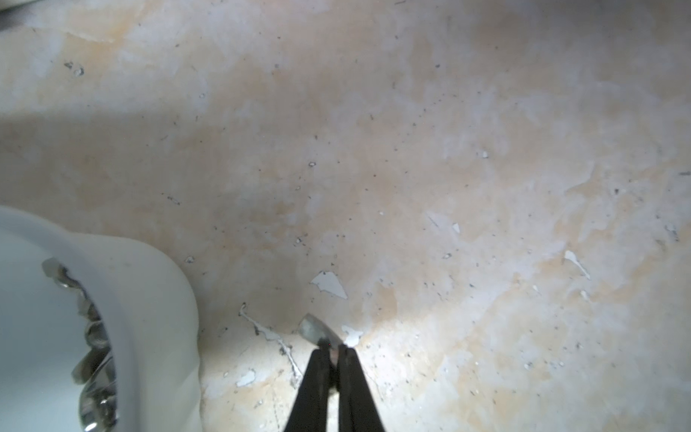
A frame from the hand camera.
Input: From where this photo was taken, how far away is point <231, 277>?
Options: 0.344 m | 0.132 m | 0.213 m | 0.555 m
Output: 0.132 m
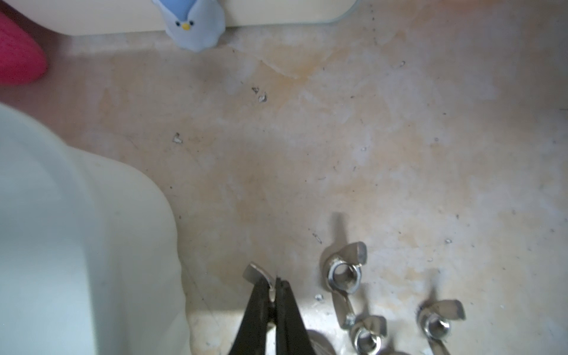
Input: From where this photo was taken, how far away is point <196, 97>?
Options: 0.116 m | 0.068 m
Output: 0.116 m
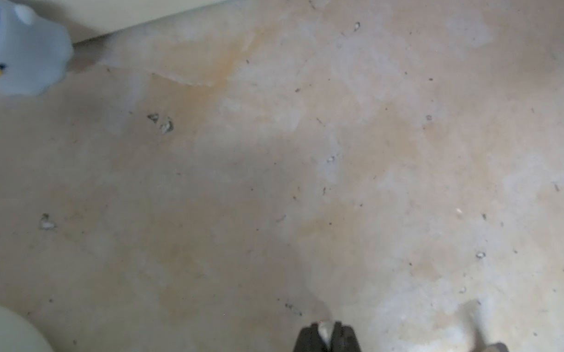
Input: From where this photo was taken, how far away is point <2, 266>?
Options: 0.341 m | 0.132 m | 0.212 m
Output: 0.132 m
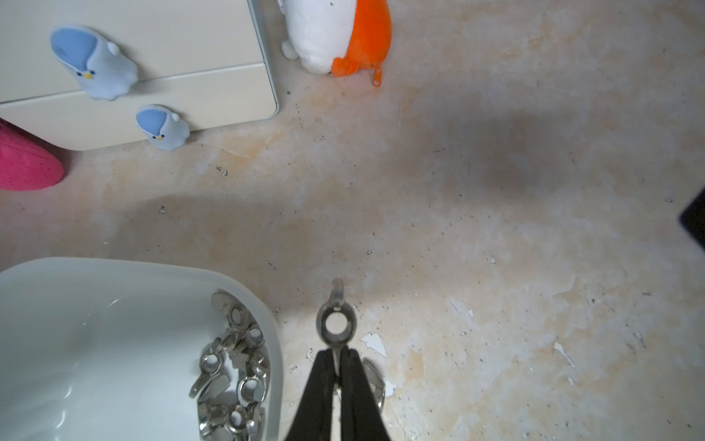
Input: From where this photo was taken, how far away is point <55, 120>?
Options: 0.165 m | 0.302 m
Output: 0.165 m
